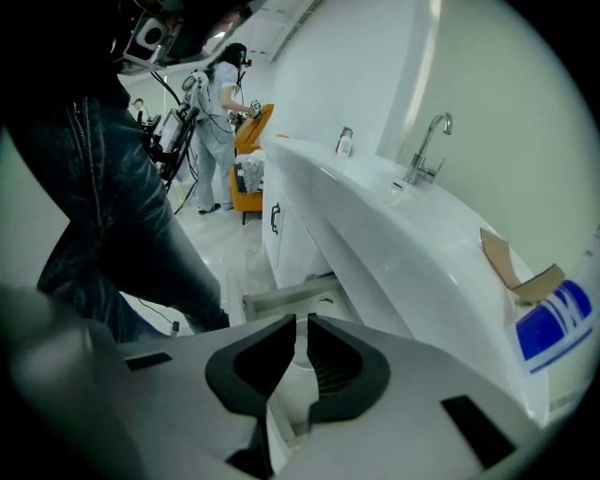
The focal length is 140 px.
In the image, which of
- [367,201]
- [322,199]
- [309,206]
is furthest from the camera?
[309,206]

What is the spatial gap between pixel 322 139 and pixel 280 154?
877 millimetres

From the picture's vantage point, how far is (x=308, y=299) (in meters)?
0.324

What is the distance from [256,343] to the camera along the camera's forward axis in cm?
6.0

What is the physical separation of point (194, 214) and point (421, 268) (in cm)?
167.9

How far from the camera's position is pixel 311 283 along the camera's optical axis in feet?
0.972

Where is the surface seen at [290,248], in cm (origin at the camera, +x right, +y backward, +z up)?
(-3.8, -43.9, -1.4)

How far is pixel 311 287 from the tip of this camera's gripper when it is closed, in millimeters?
194

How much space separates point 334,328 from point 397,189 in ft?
1.623

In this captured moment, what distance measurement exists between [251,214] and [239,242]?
39.5cm

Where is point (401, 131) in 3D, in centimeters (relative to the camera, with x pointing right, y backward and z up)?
(49.9, -49.3, 56.6)

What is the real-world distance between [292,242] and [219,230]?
1011 millimetres

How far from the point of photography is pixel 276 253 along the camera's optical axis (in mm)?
636

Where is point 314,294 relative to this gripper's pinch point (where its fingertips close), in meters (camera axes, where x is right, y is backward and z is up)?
(0.037, -0.217, -0.068)

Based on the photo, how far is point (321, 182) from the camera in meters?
0.165

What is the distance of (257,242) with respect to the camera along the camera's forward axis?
109.3 centimetres

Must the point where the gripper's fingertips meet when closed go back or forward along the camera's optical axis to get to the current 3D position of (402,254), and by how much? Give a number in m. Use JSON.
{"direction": "back", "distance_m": 0.023}

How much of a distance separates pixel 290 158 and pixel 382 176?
40.1cm

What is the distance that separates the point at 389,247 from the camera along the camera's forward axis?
0.304 feet

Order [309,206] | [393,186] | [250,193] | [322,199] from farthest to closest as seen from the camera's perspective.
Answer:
[250,193] → [393,186] → [309,206] → [322,199]

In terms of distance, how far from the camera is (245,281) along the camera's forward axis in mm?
847

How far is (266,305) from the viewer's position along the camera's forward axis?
0.893ft

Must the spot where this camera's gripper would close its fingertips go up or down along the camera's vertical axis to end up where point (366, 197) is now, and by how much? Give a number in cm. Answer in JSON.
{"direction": "up", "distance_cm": 9.4}

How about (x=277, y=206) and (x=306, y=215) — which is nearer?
(x=306, y=215)

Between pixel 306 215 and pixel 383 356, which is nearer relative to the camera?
pixel 383 356

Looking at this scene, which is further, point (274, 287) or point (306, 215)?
point (274, 287)

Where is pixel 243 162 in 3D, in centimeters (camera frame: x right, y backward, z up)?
(-43.6, -90.2, 60.9)
